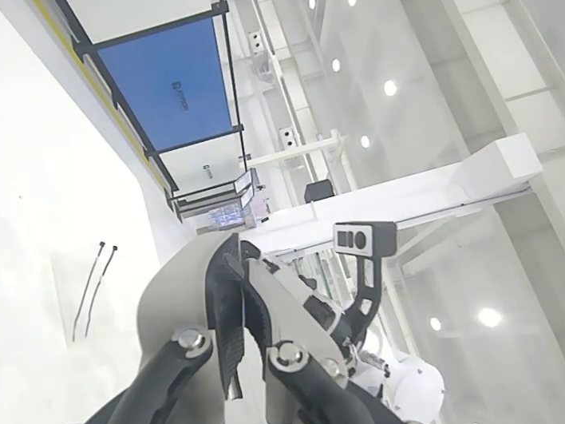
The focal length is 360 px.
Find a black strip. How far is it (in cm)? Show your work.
Location: (219, 6)
Edge pixels: (95, 50), (228, 5)
Span in the image = sqrt((228 - 95)^2 + (50 - 5)^2) = 140 px
True span: about 82.2 cm
Depth = focal length * true span / span in the image = 360 * 82.2 / 140 = 211.4 cm
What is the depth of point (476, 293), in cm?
364.7
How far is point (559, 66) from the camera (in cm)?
259.0
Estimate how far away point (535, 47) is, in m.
2.679
